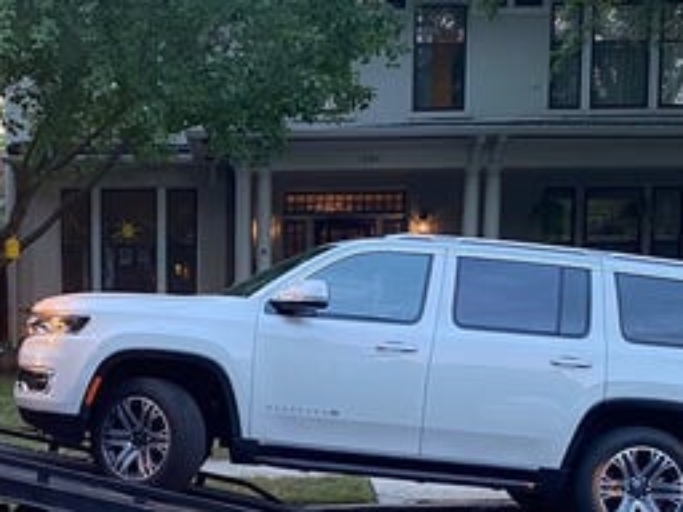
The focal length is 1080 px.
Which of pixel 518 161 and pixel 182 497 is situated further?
pixel 518 161

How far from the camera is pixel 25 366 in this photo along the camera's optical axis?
7099 mm

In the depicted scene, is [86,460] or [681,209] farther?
[681,209]

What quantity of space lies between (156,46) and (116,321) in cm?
626

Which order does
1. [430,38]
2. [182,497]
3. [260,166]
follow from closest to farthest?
1. [182,497]
2. [260,166]
3. [430,38]

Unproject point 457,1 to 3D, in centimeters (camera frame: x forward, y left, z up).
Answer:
(1895, -196, 439)

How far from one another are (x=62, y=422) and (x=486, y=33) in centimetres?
1370

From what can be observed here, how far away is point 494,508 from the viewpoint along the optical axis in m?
8.85

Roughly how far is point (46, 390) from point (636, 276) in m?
4.09

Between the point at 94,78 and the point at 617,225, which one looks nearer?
the point at 94,78

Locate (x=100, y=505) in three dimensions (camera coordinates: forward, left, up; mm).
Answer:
(6232, 1413, -1466)

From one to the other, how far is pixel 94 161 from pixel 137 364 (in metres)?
10.5

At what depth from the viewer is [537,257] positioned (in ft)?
25.1

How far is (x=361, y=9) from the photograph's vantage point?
47.1ft

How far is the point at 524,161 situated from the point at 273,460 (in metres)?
12.3

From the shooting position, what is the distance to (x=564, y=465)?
24.5 ft

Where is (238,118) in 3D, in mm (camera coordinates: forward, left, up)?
(13622, 1307, 1748)

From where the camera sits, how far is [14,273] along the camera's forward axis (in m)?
18.5

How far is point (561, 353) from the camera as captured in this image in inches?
293

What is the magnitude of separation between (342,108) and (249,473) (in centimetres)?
694

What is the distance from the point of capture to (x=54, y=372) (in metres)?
6.97

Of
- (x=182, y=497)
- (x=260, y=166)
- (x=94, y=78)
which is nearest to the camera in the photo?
(x=182, y=497)

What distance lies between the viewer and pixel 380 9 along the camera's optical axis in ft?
48.4
